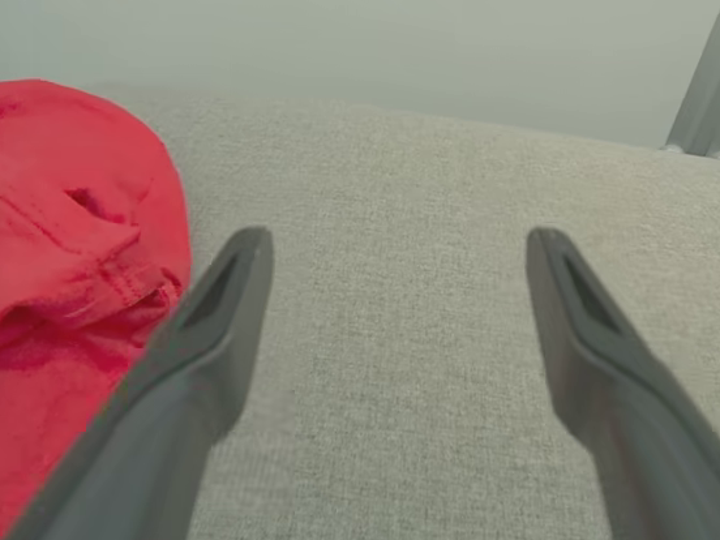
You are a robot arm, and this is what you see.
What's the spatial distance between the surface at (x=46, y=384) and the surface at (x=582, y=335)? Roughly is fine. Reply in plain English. Best guess: 0.19 meters.
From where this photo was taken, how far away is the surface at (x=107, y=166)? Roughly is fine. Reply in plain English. Depth: 0.28 meters.
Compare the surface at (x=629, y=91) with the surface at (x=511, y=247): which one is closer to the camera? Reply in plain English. That's the surface at (x=511, y=247).
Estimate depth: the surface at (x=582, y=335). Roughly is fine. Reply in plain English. It's roughly 0.08 meters from the lens.
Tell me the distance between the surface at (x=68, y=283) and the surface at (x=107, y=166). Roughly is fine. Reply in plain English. Around 0.09 meters, point to point.
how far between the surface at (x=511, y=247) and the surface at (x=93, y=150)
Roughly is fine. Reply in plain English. I'd say 0.21 meters.
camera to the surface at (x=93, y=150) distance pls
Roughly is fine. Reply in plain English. Somewhere near 0.29 meters.
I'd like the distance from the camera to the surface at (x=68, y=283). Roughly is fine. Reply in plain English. The surface at (x=68, y=283) sits about 0.21 meters away.
